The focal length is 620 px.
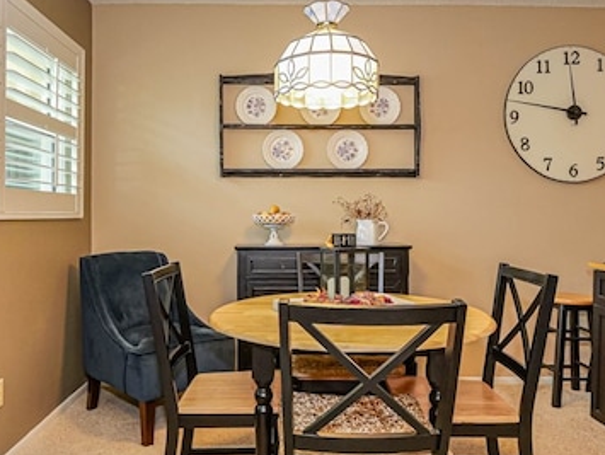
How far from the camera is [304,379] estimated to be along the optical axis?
2.17m

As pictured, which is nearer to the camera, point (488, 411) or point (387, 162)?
point (488, 411)

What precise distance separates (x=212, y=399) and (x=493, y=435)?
1005mm

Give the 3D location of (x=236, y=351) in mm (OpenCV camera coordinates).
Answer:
(-356, 661, 3315)

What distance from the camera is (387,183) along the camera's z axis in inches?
165

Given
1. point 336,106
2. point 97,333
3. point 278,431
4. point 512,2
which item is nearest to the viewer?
point 278,431

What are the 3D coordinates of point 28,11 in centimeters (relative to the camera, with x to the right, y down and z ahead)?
(-137, -108, 301)

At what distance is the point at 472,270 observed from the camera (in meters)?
4.26

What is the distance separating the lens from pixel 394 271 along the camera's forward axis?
3879mm

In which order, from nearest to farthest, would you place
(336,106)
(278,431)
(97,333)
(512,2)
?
1. (278,431)
2. (336,106)
3. (97,333)
4. (512,2)

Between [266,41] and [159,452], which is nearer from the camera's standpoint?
[159,452]

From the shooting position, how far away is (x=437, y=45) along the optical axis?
4.19m

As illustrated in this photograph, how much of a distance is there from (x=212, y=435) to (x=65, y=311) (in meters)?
1.16

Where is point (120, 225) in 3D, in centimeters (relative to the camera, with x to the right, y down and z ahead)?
(-123, -1, 414)

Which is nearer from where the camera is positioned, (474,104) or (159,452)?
(159,452)

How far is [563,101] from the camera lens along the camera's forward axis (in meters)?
4.22

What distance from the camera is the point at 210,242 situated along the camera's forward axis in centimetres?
417

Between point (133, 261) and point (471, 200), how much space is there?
2273 millimetres

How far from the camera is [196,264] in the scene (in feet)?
13.7

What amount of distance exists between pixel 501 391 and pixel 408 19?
2.54 m

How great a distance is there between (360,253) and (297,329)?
61 centimetres

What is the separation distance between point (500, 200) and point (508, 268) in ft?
5.75

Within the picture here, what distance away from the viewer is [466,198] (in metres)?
4.25
